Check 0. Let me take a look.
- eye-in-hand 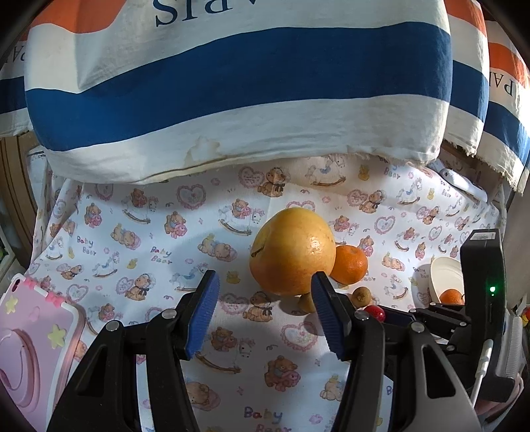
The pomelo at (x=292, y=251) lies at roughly 16.1 cm from the camera.
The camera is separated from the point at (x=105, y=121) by 11.5 cm.
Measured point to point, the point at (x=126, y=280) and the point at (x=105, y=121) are 17.4 cm apart.
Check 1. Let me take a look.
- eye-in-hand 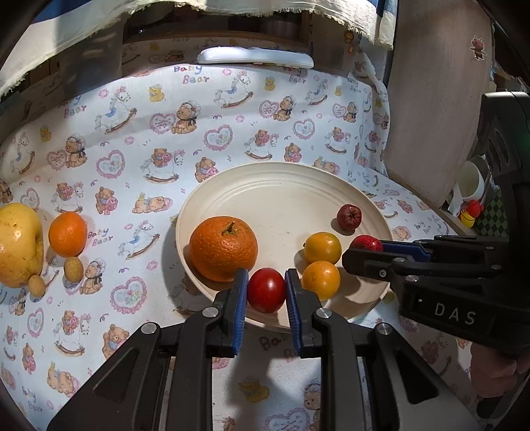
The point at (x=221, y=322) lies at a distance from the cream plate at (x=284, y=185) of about 18.9 cm.
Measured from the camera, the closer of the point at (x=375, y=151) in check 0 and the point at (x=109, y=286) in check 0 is the point at (x=375, y=151) in check 0.
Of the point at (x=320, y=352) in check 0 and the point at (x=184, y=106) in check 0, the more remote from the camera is the point at (x=320, y=352) in check 0.
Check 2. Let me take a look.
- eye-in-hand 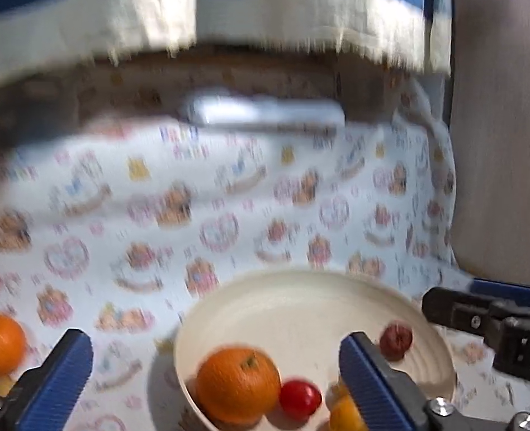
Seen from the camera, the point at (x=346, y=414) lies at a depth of 16.3 cm.
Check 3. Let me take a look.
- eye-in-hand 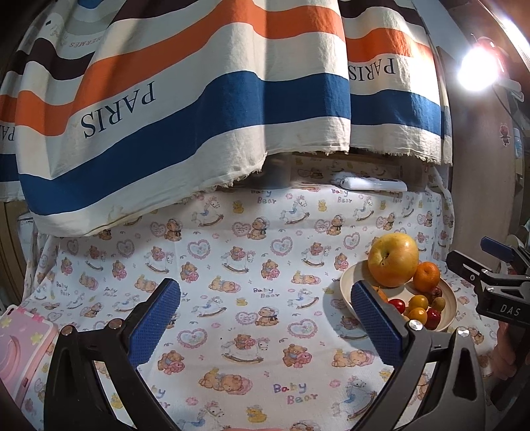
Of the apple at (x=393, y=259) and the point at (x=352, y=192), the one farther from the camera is the point at (x=352, y=192).
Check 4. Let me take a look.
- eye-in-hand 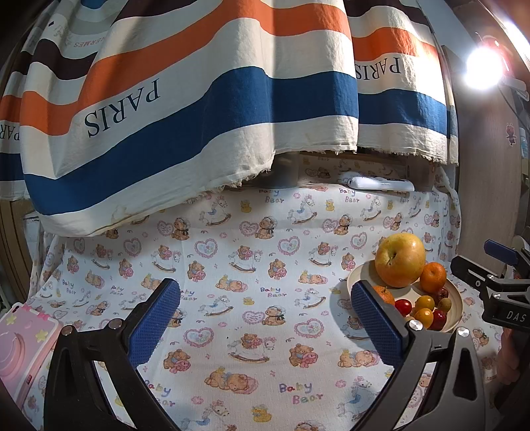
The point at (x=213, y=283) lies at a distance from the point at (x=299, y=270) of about 14.1 cm.
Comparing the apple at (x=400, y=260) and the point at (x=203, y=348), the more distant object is the apple at (x=400, y=260).
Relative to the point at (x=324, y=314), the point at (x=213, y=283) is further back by 6.6 cm.
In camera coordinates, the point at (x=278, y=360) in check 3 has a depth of 17.3 cm.
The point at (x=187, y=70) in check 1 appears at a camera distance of 15.4 cm.
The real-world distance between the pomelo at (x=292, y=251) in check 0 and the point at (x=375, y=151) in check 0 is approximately 10.0 cm.
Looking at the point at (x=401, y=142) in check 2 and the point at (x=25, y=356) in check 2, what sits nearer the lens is the point at (x=25, y=356) in check 2.
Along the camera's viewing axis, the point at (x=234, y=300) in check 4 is 27.3 cm out.
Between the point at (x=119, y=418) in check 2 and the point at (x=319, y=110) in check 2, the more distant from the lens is the point at (x=319, y=110) in check 2.
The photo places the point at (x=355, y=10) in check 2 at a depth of 22.6 cm.
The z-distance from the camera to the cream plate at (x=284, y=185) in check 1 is 23.8 cm.
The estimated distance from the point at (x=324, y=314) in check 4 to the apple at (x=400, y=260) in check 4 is 13.4 cm.
